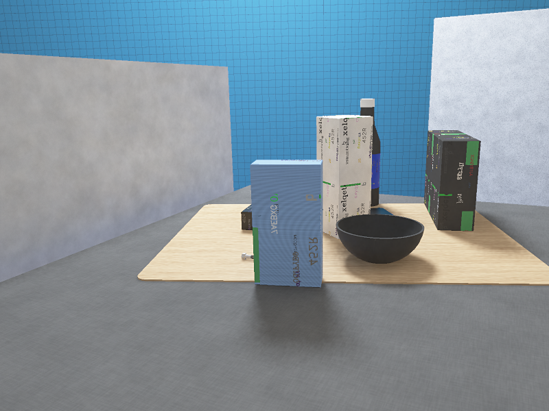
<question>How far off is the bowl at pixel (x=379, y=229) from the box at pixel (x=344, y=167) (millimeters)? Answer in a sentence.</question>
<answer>The direct distance between the box at pixel (x=344, y=167) and the bowl at pixel (x=379, y=229) works out to 118 mm.</answer>
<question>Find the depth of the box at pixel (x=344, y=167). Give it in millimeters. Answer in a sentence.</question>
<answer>The depth at the box at pixel (x=344, y=167) is 781 mm.</answer>
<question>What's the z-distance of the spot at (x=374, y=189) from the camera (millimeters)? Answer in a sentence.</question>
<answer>The camera sees the spot at (x=374, y=189) at a depth of 1016 mm.</answer>
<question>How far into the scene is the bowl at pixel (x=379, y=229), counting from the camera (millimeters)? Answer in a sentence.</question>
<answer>Relative to the camera, the bowl at pixel (x=379, y=229) sits at a depth of 763 mm.</answer>
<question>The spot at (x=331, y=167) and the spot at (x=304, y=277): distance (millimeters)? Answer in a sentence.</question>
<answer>Taking depth into account, the spot at (x=331, y=167) and the spot at (x=304, y=277) are 250 mm apart.</answer>
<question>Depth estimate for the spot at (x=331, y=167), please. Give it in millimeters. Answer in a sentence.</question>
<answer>The spot at (x=331, y=167) sits 796 mm from the camera.</answer>
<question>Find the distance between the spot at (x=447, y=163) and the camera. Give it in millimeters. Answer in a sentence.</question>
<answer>Seen from the camera, the spot at (x=447, y=163) lies at a depth of 812 mm.</answer>
